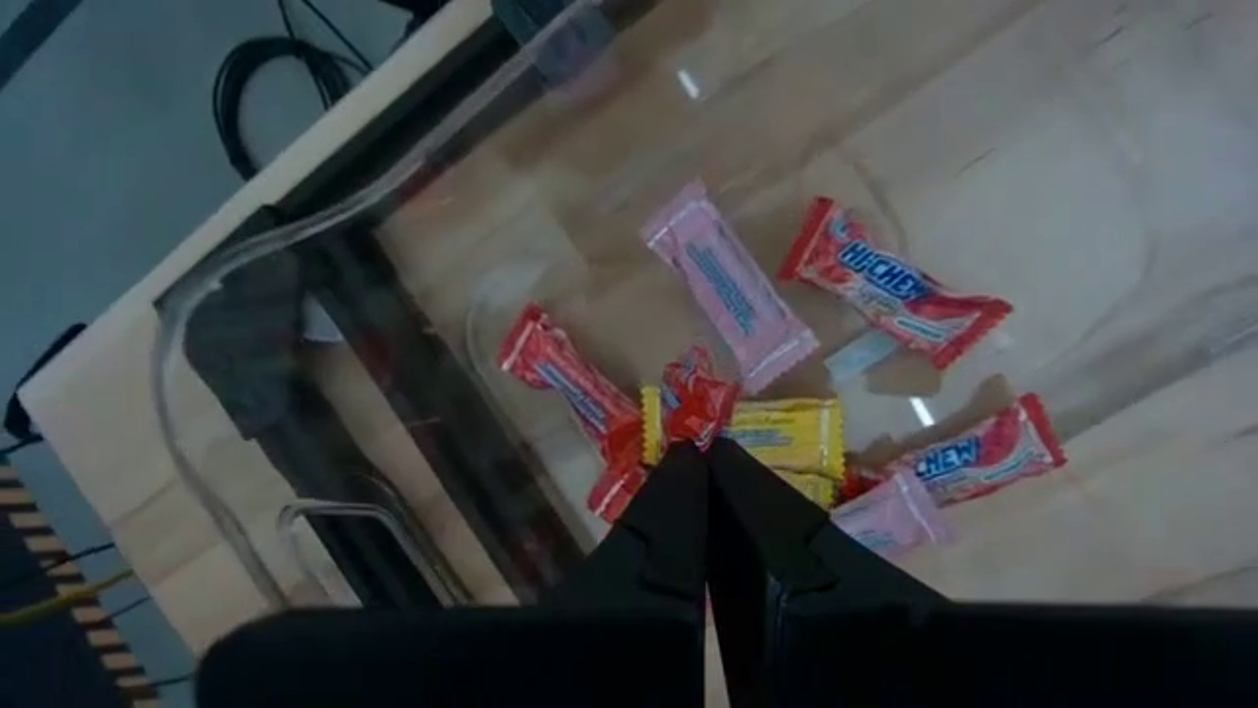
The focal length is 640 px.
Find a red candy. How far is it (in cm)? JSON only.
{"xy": [936, 321], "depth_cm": 18.3}
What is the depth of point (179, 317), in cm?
21.9
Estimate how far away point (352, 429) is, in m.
0.23
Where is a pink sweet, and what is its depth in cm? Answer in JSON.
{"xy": [688, 235], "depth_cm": 19.7}
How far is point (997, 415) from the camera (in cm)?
18.2
